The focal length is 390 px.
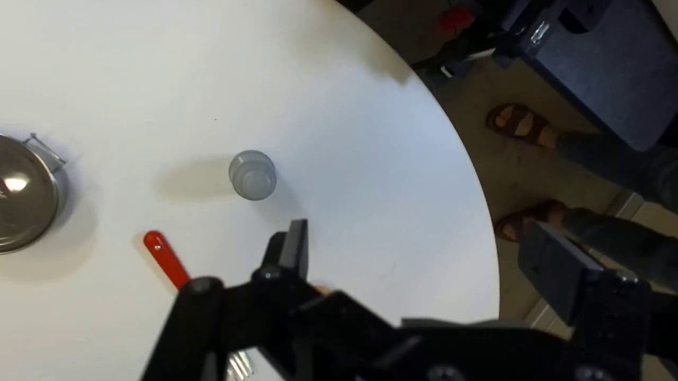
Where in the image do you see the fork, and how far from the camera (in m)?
[167, 259], 0.388 m

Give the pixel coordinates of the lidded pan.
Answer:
[24, 196]

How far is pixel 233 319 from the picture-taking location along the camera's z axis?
108 millimetres

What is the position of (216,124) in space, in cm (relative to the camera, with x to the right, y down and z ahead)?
(-12.1, -6.7, 38.0)

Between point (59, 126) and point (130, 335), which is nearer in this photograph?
point (59, 126)

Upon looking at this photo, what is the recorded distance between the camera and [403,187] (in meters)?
0.440

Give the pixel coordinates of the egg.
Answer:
(321,290)

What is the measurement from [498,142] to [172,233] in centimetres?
116.0

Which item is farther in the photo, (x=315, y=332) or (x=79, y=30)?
(x=79, y=30)

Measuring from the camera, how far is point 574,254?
5.10 inches

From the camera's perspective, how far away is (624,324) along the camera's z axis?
9.0 cm

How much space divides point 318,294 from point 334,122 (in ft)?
1.043

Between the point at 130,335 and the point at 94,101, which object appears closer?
the point at 94,101

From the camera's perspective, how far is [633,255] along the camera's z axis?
1.020m

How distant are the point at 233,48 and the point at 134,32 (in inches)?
3.39

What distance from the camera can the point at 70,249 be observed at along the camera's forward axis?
0.374 m

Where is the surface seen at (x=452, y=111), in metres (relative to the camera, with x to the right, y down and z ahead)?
(0.355, -0.256, 1.236)

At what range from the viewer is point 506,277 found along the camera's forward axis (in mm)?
1491

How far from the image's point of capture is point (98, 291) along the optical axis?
38.8 cm

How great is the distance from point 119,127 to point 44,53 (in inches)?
3.23
